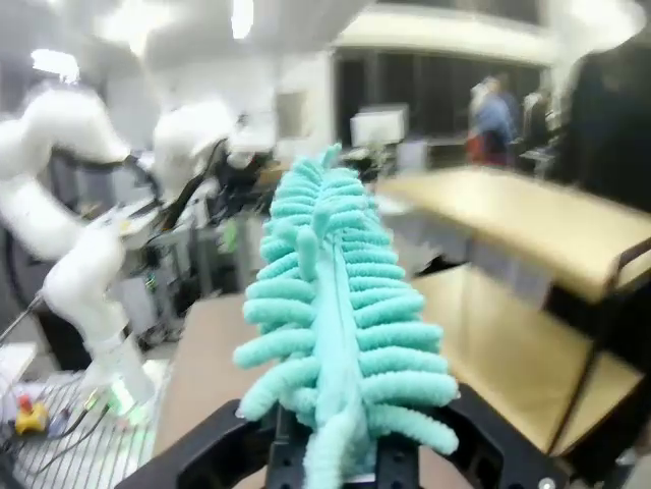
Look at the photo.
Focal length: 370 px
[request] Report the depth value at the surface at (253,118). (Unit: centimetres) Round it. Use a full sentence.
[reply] The distance from the camera to the surface at (253,118) is 616 cm.
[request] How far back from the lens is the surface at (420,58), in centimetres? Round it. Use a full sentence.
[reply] The surface at (420,58) sits 654 cm from the camera.
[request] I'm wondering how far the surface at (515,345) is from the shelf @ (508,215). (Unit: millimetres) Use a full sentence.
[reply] The distance of the shelf @ (508,215) from the surface at (515,345) is about 190 mm.
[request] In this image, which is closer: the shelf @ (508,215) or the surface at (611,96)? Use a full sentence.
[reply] Between the shelf @ (508,215) and the surface at (611,96), the lens is nearest to the shelf @ (508,215).
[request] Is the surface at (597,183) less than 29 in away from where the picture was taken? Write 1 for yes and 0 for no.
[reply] 1
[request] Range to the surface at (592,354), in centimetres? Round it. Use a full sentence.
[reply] The camera sees the surface at (592,354) at a depth of 20 cm.
